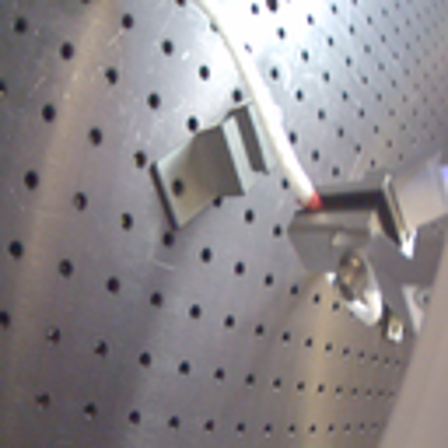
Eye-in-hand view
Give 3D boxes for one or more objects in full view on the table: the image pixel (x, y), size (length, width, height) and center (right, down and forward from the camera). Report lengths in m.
- gray metal bracket: [225, 159], [0.054, 0.030, 0.029], [-0.005, -0.022, 0.190] m

